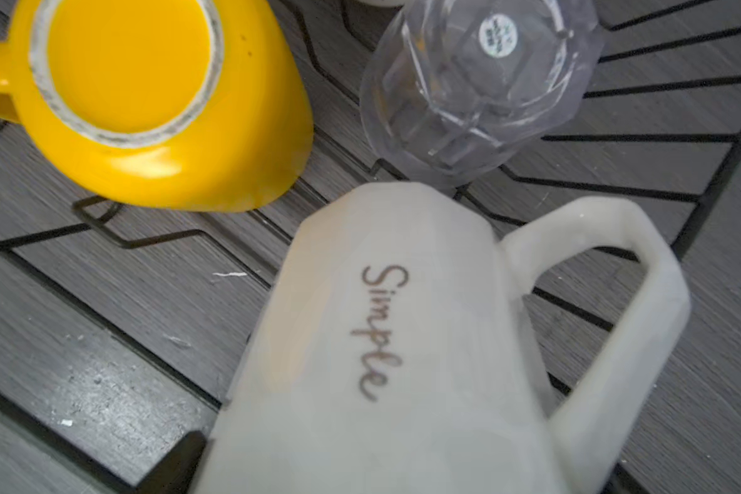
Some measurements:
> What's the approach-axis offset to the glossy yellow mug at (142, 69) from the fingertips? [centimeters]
About 5.1 cm
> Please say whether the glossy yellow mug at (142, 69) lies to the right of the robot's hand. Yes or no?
No
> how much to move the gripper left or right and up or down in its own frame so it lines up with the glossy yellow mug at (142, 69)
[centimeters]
6.5 cm left, 6.9 cm up
